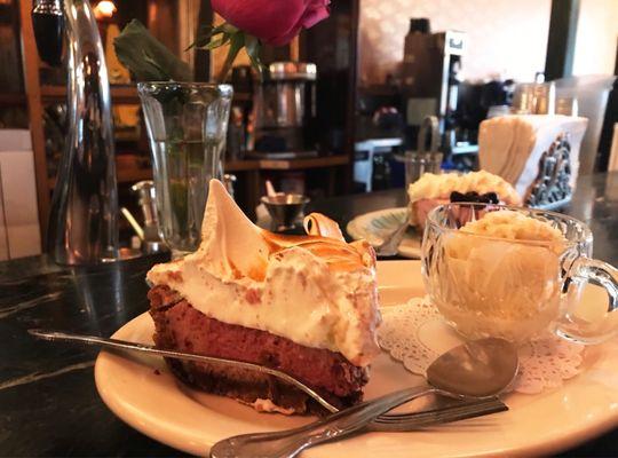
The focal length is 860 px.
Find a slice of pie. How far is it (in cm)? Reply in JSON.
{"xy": [269, 310], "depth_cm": 32.0}
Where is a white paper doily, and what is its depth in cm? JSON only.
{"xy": [435, 338], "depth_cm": 38.0}
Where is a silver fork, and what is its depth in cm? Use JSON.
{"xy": [378, 425], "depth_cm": 29.8}
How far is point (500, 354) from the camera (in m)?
0.346
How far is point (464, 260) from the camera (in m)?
0.374
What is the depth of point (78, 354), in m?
0.365
